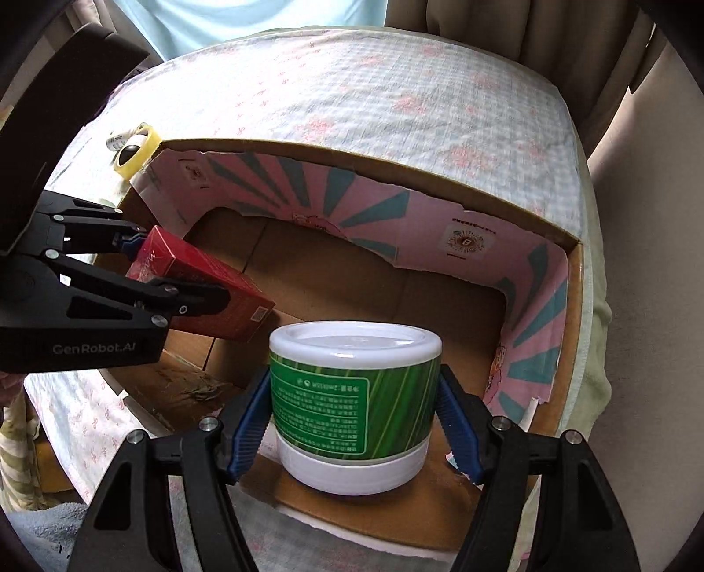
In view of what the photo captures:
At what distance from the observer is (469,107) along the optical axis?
9.85 inches

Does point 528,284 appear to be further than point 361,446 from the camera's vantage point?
Yes

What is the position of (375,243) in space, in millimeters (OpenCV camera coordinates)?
(16, -38, 183)

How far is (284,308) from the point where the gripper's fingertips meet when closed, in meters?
0.095

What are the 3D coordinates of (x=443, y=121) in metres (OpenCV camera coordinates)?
(0.102, -0.200, 0.244)

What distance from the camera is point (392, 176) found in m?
0.125

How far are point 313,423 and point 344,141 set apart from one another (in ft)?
0.856

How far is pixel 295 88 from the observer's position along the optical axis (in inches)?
11.14

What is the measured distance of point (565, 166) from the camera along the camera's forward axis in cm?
22.0

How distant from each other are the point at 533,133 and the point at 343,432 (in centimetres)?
37.5

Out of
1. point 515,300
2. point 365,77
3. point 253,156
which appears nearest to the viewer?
point 253,156

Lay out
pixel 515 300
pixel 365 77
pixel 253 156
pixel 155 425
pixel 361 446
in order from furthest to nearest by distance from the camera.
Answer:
1. pixel 365 77
2. pixel 515 300
3. pixel 253 156
4. pixel 155 425
5. pixel 361 446

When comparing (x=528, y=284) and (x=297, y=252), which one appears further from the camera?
(x=297, y=252)

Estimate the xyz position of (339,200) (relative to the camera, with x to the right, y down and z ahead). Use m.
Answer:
(-0.008, -0.060, 0.158)

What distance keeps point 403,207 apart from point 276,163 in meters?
0.081

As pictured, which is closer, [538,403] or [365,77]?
[538,403]

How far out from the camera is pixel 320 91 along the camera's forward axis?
275mm

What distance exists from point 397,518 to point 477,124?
0.358 m

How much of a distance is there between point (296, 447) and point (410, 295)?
13.8 cm

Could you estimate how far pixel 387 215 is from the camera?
0.151 meters

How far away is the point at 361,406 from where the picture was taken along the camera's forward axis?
76 mm

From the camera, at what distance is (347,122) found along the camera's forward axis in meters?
0.252

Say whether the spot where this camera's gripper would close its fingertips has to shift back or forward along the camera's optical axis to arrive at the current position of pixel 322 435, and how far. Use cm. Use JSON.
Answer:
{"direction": "back", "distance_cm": 5.2}

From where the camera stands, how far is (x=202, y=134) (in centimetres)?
27.9

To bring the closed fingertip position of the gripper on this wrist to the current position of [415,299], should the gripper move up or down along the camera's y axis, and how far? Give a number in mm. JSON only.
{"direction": "up", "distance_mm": 36}

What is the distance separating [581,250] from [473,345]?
0.104 meters

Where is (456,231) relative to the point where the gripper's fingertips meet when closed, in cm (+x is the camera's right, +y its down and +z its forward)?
(5.7, -7.4, 1.0)
